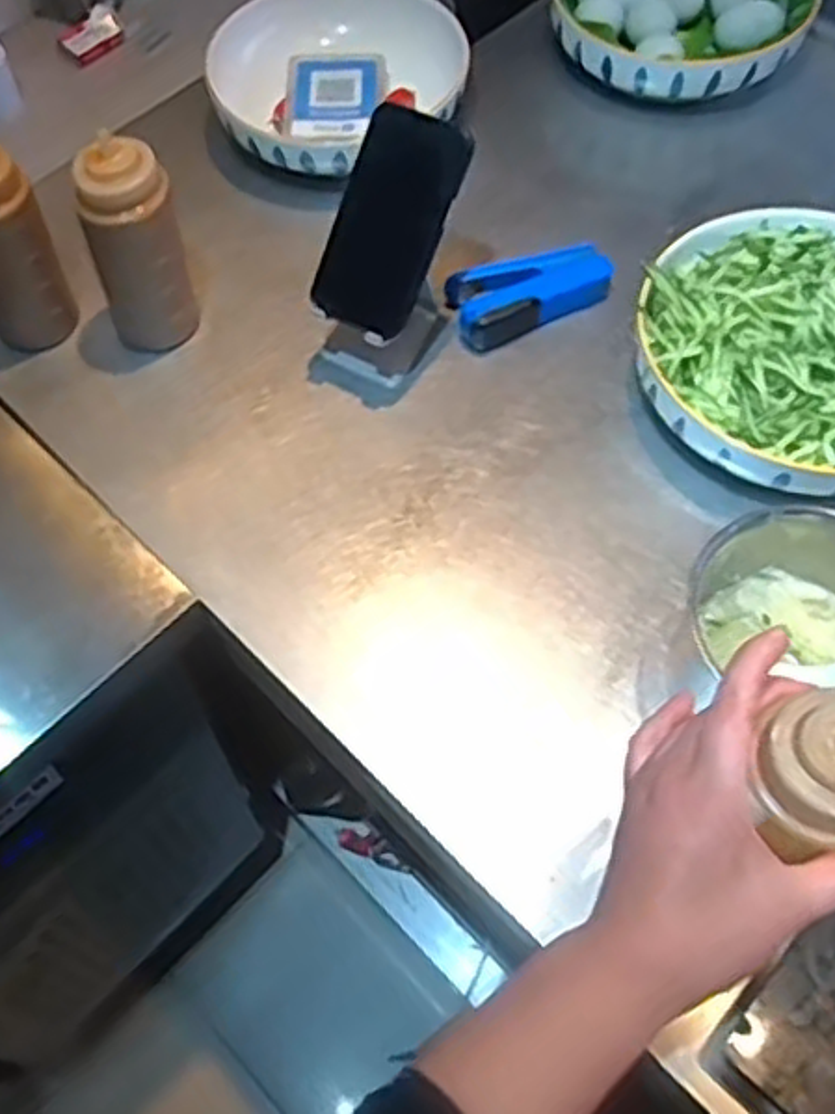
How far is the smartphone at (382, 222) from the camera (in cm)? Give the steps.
Opposite edges: (430, 115), (350, 325)
True size across the view ≈ 15.3 cm
Apparent size = √((430 - 350)² + (325 - 115)²) = 225 px
Focal length ≈ 1040 px
Depth = focal length × true size / apparent size = 1040 × 15.3 / 225 = 70.7 cm
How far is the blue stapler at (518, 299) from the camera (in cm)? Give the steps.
Opposite edges: (458, 324), (608, 258)
True size across the view ≈ 12.6 cm
Apparent size = √((608 - 458)² + (324 - 258)²) = 164 px
Depth = focal length × true size / apparent size = 1040 × 12.6 / 164 = 79.9 cm
